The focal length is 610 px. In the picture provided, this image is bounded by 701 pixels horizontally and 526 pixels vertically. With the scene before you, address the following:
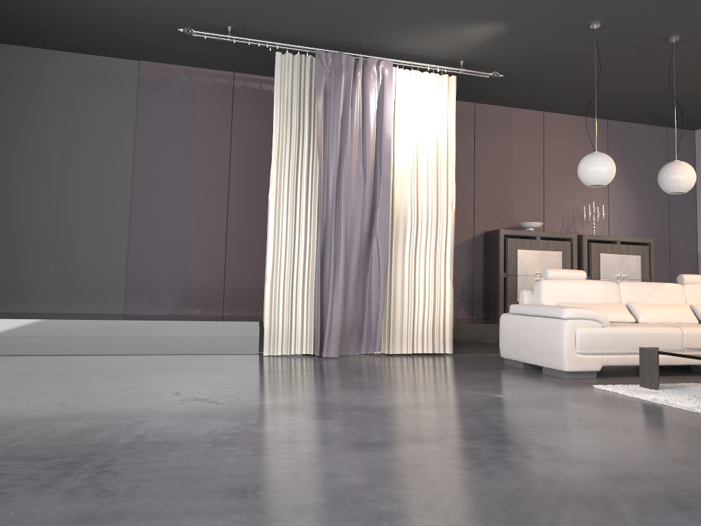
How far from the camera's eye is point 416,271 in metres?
6.00

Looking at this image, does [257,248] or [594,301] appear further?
[257,248]

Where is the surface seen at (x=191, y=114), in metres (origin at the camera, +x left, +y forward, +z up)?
(1.74, 6.61, 1.30)

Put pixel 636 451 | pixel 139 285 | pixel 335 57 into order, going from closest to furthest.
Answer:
pixel 636 451 < pixel 335 57 < pixel 139 285

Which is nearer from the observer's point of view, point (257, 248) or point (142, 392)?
point (142, 392)

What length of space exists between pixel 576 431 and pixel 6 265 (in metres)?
5.50

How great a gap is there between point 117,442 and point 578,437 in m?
1.96

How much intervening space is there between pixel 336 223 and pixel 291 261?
55 centimetres

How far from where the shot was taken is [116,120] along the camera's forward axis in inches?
252

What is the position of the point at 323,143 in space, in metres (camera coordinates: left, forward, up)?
(0.25, 5.69, 0.84)

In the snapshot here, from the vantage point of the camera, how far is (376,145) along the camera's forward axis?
232 inches

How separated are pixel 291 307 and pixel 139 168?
7.60 feet

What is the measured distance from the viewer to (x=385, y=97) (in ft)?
19.2

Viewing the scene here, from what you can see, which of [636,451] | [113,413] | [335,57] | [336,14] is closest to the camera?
[636,451]

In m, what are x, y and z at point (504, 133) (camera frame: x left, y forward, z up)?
(-1.97, 7.73, 1.26)

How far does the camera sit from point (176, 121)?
6.56m

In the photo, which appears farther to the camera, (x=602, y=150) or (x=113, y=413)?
(x=602, y=150)

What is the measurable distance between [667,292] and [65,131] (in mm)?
6124

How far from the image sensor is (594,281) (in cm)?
544

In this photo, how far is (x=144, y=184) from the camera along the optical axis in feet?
21.0

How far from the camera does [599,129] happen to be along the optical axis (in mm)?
8161

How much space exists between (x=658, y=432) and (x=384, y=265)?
3.15 meters

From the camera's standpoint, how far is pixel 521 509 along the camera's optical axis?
5.83 feet
